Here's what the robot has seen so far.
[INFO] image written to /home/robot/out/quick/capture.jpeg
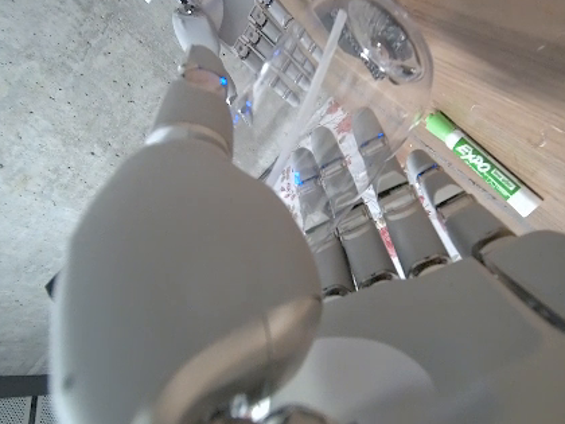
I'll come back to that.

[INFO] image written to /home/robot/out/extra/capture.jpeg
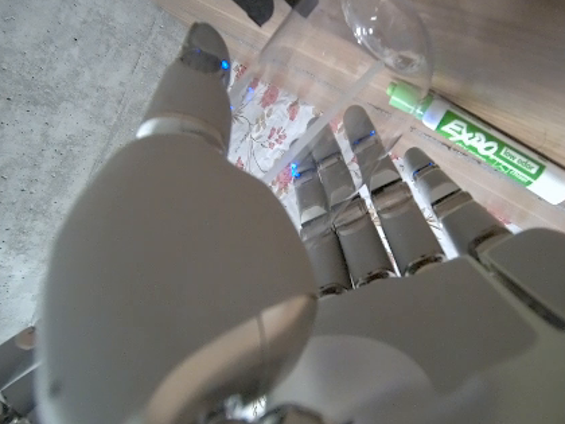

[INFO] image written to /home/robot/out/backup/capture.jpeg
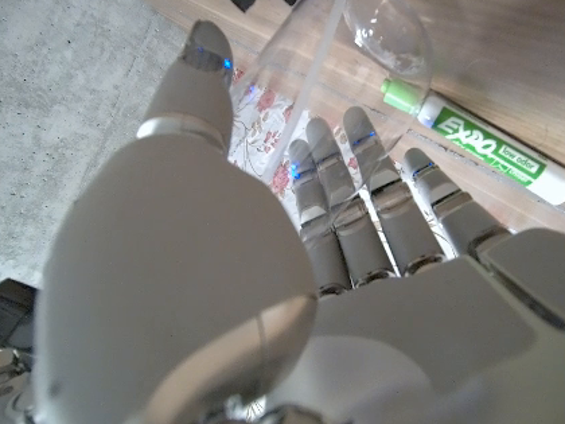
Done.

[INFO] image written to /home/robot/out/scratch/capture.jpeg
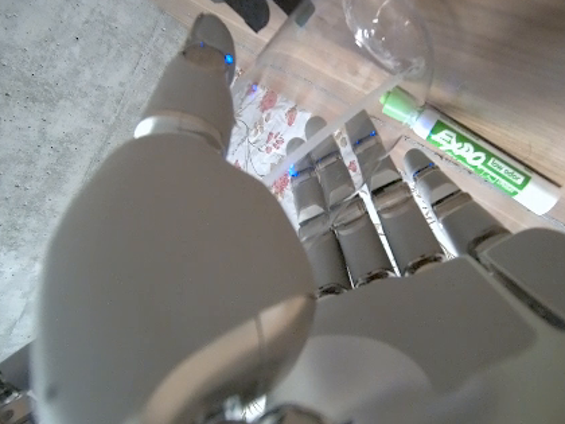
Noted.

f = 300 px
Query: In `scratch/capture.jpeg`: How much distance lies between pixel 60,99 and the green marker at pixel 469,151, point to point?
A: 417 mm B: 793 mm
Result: B: 793 mm
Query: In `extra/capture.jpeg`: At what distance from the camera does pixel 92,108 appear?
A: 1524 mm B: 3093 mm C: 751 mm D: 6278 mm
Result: C: 751 mm
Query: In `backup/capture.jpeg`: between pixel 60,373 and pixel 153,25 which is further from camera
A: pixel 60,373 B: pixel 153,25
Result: B: pixel 153,25
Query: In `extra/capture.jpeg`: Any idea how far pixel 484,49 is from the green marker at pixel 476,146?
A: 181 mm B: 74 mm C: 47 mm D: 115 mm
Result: B: 74 mm
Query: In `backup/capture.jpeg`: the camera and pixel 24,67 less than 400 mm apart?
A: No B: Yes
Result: A: No
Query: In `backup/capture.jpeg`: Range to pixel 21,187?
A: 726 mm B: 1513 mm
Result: A: 726 mm
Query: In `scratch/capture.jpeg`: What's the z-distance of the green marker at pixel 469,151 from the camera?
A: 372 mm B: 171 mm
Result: B: 171 mm
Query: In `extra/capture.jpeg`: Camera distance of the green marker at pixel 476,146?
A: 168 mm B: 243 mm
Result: A: 168 mm
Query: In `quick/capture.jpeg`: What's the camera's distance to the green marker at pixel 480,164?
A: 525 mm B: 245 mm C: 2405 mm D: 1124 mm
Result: B: 245 mm
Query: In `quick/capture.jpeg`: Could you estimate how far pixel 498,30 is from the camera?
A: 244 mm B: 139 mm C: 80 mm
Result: B: 139 mm
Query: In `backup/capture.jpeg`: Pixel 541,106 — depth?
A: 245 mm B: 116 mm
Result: B: 116 mm
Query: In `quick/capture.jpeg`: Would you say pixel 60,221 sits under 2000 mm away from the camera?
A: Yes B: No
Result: A: Yes
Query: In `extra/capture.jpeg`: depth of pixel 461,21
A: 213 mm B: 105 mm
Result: B: 105 mm
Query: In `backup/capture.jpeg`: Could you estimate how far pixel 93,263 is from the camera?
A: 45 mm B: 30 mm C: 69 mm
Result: A: 45 mm
